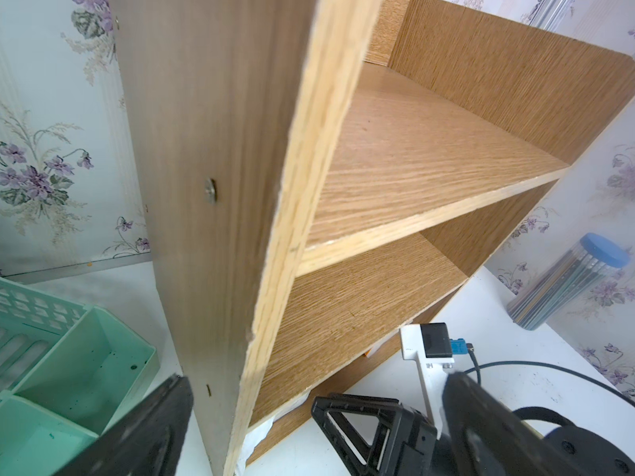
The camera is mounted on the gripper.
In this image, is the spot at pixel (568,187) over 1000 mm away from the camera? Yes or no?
no
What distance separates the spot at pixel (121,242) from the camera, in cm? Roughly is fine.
44 cm
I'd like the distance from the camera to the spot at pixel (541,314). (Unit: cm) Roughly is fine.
54 cm
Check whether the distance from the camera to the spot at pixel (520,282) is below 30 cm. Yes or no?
no
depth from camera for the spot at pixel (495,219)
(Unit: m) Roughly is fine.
0.30 m
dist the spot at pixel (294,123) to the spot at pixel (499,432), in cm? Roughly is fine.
9 cm
